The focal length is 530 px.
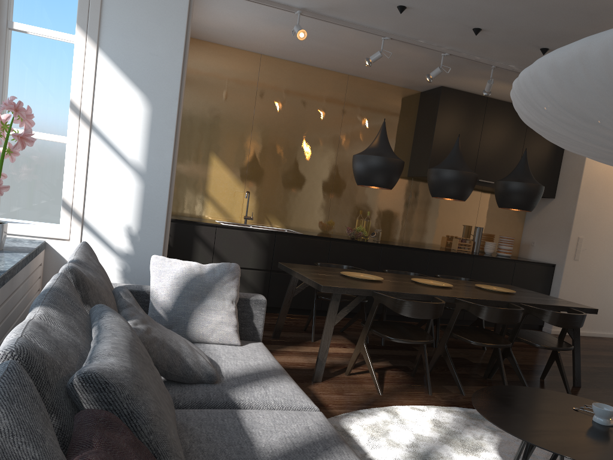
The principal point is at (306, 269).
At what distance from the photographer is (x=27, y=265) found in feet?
7.84

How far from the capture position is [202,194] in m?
5.95

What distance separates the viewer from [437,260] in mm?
6262

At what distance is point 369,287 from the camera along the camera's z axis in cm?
379

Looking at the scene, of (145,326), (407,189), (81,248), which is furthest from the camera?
(407,189)

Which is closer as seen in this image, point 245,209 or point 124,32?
point 124,32

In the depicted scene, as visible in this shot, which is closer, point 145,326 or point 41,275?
point 145,326

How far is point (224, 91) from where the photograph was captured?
5.85 m

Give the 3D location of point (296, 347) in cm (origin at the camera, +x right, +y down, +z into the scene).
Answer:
(-9, 66, 450)

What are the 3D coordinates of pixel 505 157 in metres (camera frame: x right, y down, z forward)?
(2.48, -1.41, 6.61)

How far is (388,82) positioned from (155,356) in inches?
210

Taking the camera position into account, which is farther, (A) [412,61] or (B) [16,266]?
(A) [412,61]

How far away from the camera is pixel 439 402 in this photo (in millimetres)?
3605

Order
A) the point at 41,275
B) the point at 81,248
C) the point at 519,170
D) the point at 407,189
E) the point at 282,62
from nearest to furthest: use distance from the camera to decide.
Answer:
the point at 81,248 → the point at 41,275 → the point at 519,170 → the point at 282,62 → the point at 407,189

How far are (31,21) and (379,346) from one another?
19512 millimetres

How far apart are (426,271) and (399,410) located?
316 centimetres

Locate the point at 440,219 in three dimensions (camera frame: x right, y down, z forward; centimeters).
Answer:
(177, -66, 700)

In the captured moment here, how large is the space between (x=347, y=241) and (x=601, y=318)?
12.5 ft

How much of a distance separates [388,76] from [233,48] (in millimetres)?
1783

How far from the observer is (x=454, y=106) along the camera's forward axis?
20.5ft

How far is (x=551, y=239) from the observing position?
696cm

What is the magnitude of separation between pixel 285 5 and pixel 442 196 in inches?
79.5

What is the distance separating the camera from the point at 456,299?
3.94 meters
